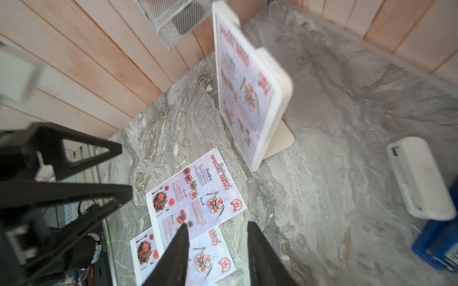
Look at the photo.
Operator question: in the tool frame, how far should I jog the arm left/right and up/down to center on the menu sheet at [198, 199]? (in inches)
Left 1.9 in; down 6.7 in.
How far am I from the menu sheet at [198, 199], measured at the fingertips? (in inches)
Approximately 10.3 in.
